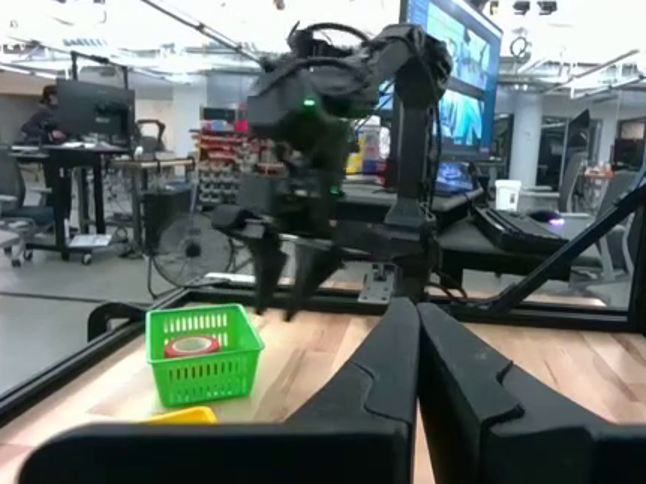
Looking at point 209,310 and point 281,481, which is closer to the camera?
point 281,481

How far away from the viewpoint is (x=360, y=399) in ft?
0.209

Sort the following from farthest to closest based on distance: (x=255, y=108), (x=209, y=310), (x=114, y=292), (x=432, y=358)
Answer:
(x=114, y=292), (x=209, y=310), (x=255, y=108), (x=432, y=358)

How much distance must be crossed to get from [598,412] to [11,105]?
16.866ft

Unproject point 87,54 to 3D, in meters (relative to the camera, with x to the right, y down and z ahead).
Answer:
(-2.122, -1.703, 4.594)

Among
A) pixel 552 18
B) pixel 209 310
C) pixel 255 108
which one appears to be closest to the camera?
pixel 255 108

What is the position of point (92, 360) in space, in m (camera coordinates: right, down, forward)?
(-0.250, 0.129, 0.555)

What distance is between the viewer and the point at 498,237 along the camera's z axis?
36.49 inches

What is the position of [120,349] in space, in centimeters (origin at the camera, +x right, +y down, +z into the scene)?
(-23.3, 12.5, 58.8)

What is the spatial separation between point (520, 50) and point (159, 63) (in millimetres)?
3237

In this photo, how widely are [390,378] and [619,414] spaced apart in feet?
1.710

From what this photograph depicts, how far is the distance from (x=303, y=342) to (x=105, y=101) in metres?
3.326

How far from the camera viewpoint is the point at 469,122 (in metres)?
1.167

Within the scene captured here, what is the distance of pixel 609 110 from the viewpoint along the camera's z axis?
3.926m

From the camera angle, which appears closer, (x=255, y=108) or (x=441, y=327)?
(x=441, y=327)

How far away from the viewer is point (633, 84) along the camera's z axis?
3819mm

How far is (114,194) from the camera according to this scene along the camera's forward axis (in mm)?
3885

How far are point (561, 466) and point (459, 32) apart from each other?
45.38 inches

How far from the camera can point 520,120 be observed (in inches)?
157.75

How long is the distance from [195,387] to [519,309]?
19.74 inches

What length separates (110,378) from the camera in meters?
0.521

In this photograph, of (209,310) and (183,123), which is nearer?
(209,310)

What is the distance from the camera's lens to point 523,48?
13.041 ft
